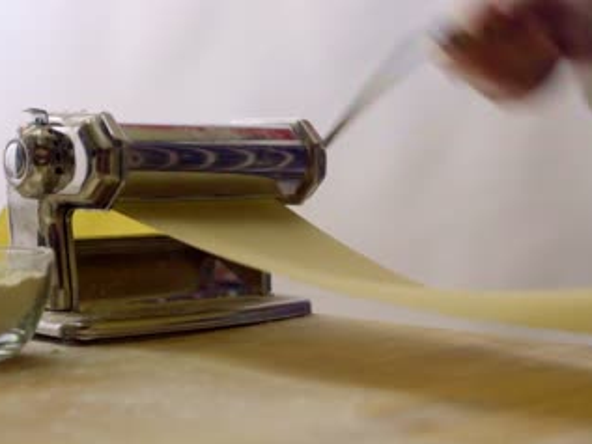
- Okay, and how long is the chrome pasta roller? In cm, please. Number only.
= 19.0
- depth of the chrome pasta roller
In cm, please. Number only.
= 94.3
